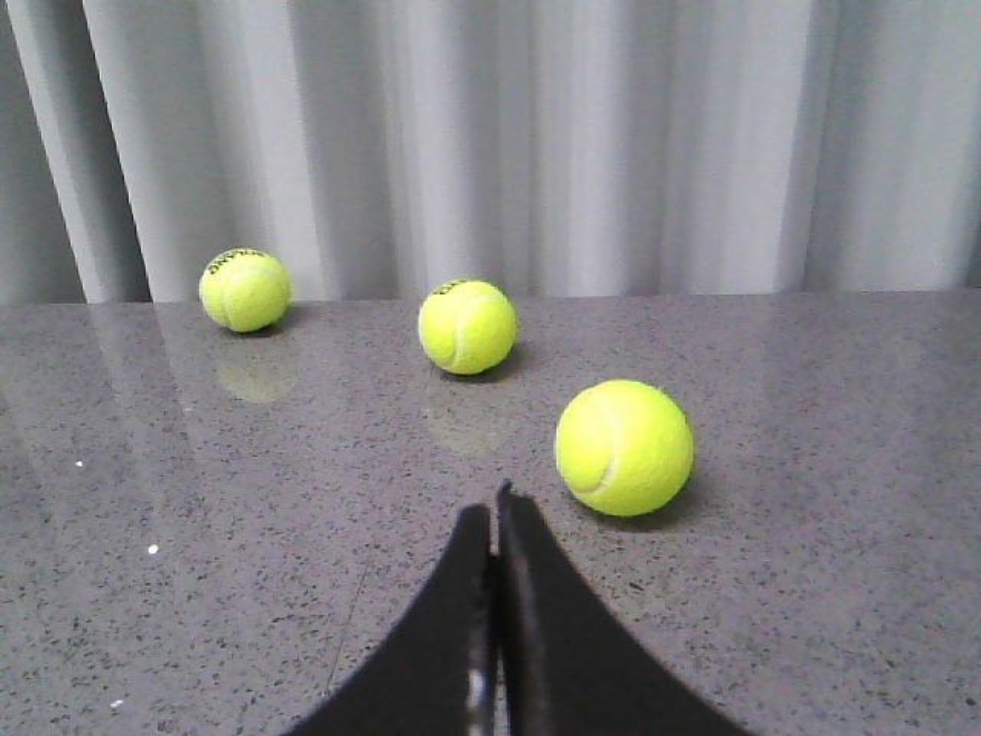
If this photo were printed on thin paper and held up to a light, would the tennis ball at (x=624, y=443) look to the right or left of the yellow ball at (x=468, y=322) when seen from the front?
Right

Cutting away the image from the top down, is the yellow ball at (x=468, y=322) gone before the tennis ball at (x=624, y=443)?
Yes

If a zoomed-in crop is centered on the yellow ball at (x=468, y=322) and I want it on the tennis ball at (x=624, y=443) instead, which way do I slide the crop, left or right?
Right

